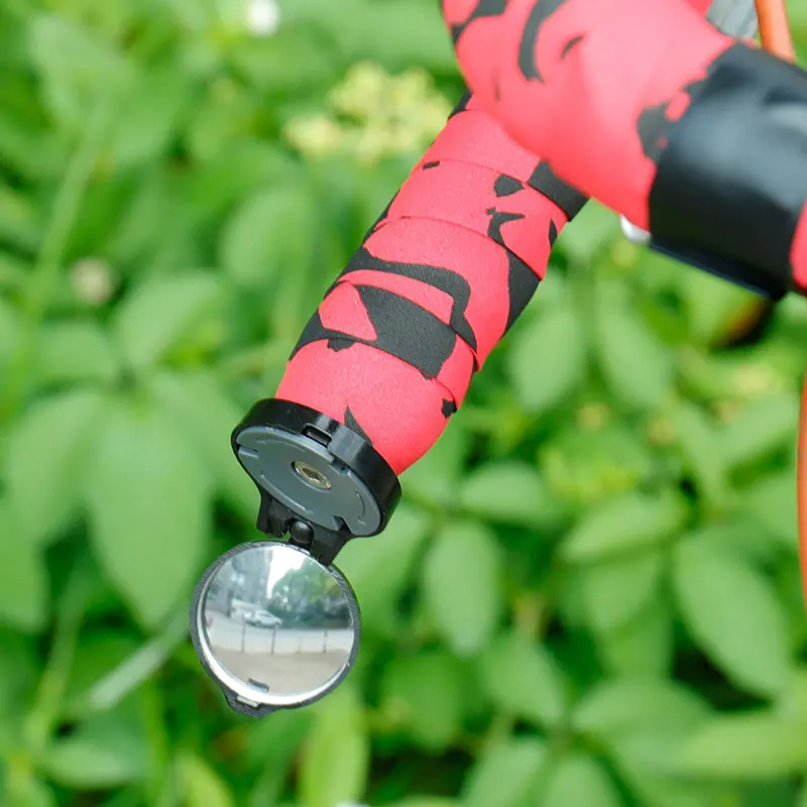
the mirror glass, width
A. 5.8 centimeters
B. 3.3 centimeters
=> B
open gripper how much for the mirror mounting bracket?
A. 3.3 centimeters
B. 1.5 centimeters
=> A
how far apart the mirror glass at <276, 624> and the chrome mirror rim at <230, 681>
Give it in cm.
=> 1.4 centimeters.
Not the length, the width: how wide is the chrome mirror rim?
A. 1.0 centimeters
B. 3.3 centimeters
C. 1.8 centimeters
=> B
